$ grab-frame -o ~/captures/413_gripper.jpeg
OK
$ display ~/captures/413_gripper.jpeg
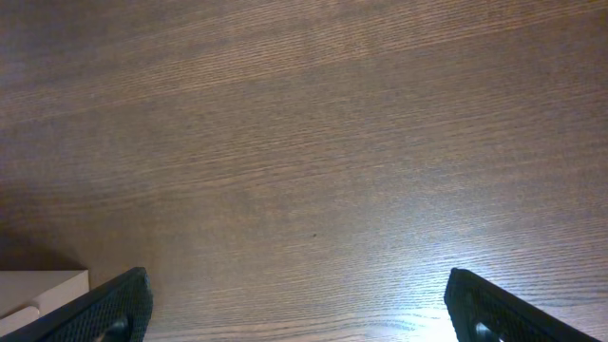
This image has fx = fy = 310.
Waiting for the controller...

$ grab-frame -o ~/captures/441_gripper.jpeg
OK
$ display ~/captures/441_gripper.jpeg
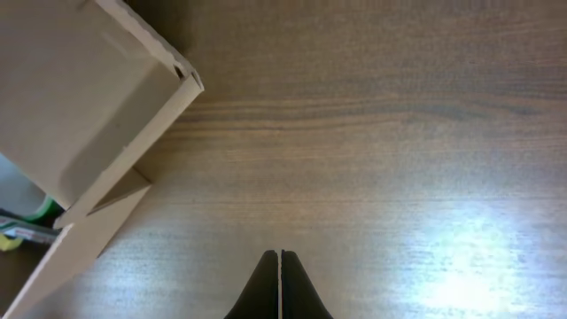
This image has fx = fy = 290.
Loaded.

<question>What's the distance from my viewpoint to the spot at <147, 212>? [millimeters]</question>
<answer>The spot at <147, 212> has a depth from the camera of 316 mm.</answer>
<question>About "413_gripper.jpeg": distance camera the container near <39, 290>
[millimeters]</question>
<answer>The camera's distance to the container near <39, 290> comes out to 264 mm.</answer>
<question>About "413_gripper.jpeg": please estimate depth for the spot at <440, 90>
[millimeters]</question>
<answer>The spot at <440, 90> sits 290 mm from the camera.</answer>
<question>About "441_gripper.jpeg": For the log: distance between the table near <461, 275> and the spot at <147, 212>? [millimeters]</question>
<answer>The table near <461, 275> and the spot at <147, 212> are 328 mm apart.</answer>
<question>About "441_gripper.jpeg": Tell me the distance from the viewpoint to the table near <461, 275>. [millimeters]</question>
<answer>The table near <461, 275> sits 275 mm from the camera.</answer>
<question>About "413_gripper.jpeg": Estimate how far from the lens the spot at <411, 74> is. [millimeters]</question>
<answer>The distance between the lens and the spot at <411, 74> is 290 mm.</answer>
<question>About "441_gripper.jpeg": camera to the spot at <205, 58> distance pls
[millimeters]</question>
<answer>The spot at <205, 58> appears at a camera distance of 271 mm.</answer>
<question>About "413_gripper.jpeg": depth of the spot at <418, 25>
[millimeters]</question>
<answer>The spot at <418, 25> is at a depth of 287 mm.</answer>
